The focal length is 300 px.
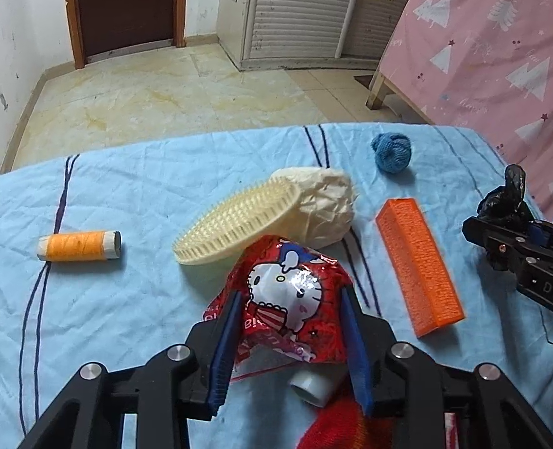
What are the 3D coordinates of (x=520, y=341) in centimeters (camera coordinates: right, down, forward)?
(18.6, 9.1, 15.8)

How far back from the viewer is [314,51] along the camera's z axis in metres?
1.85

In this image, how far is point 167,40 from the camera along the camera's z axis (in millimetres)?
1912

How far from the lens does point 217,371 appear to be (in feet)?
0.24

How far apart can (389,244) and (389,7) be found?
7.799 ft

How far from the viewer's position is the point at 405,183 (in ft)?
0.77

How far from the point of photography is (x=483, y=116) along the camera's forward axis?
1064 millimetres

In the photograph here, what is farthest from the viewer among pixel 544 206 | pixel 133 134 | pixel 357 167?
pixel 133 134

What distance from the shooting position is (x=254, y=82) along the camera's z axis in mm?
1708

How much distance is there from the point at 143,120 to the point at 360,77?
1.56m

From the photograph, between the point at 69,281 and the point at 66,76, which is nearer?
the point at 69,281

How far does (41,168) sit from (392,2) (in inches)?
96.56

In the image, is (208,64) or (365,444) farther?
(208,64)

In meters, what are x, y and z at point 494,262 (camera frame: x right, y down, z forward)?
(0.151, 0.027, 0.166)

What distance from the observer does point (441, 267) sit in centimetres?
16.1

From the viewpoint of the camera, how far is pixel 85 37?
1.56 metres

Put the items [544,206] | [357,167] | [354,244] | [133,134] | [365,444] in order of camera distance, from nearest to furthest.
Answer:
1. [365,444]
2. [354,244]
3. [357,167]
4. [544,206]
5. [133,134]

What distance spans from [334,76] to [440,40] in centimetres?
91.9

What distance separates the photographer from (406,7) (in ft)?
3.89

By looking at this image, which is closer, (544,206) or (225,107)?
(544,206)

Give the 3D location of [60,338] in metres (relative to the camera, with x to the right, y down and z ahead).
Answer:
(-0.121, 0.063, 0.125)

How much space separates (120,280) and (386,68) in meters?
1.75

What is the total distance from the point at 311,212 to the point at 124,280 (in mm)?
114
